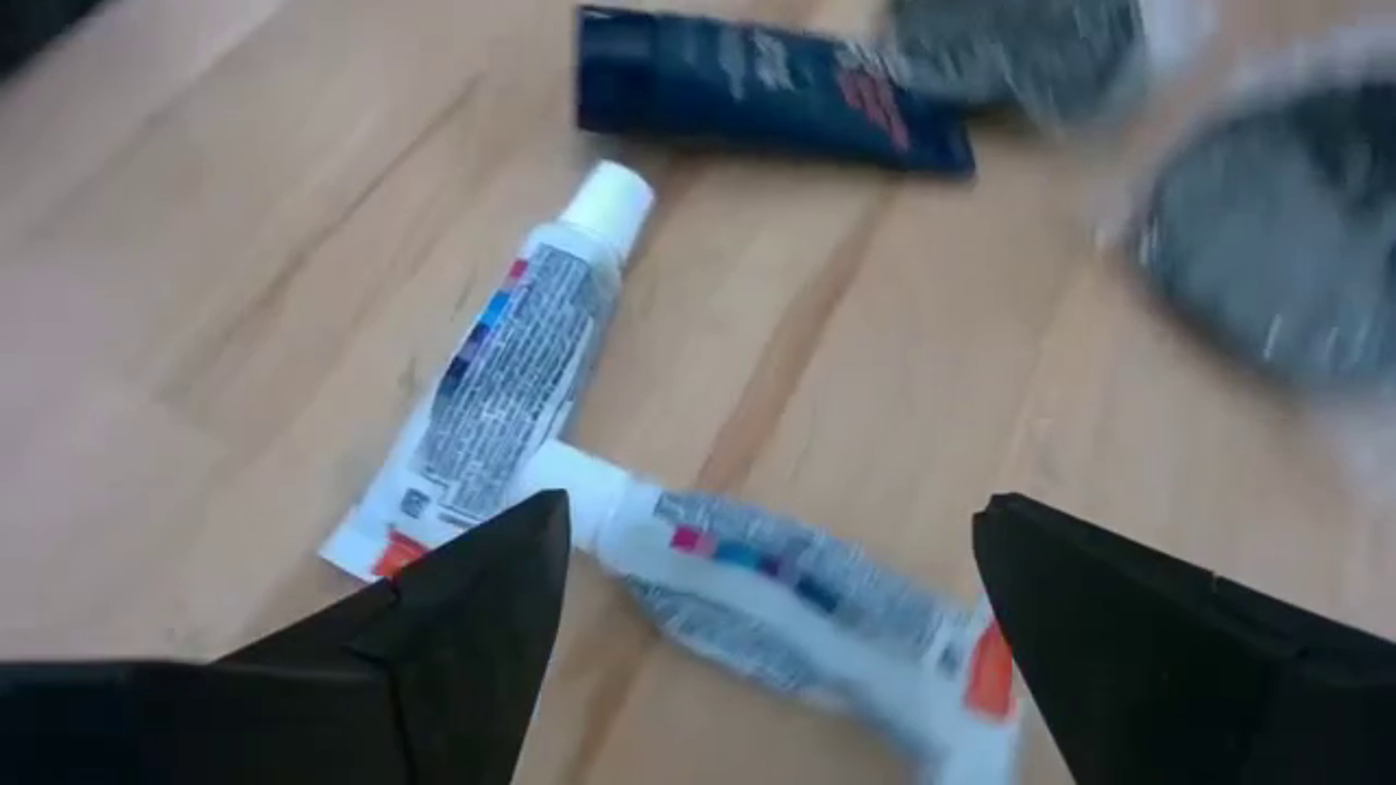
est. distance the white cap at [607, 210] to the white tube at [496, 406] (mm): 51
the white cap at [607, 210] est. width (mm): 17
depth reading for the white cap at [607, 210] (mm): 158
